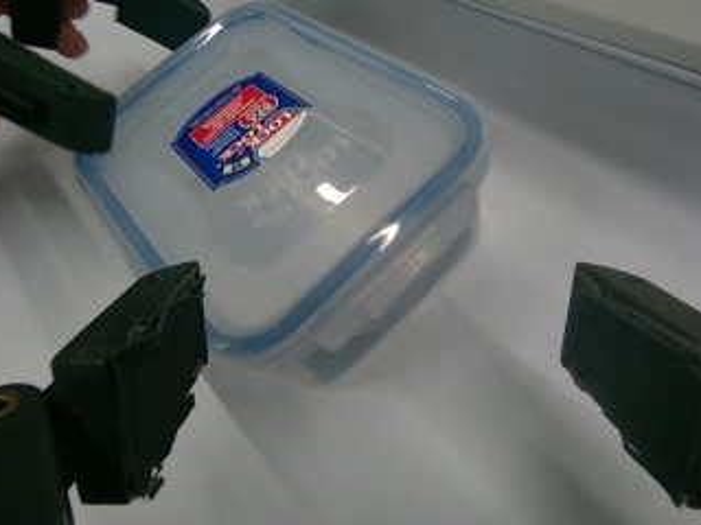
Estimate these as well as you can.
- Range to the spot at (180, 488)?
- 14.7 centimeters.
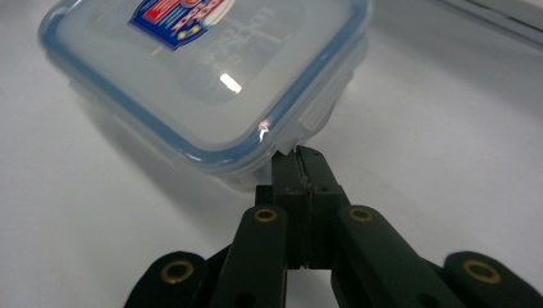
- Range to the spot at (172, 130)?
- 11.2 centimeters.
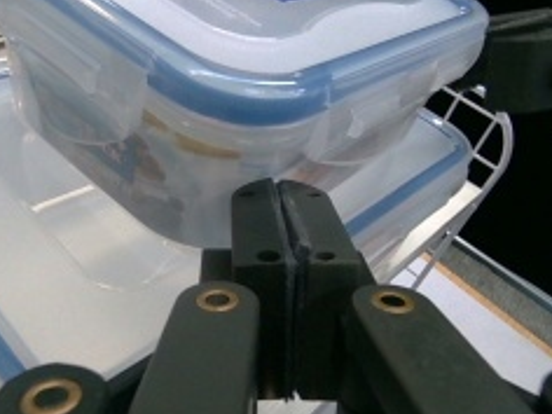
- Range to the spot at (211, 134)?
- 10.7 centimeters.
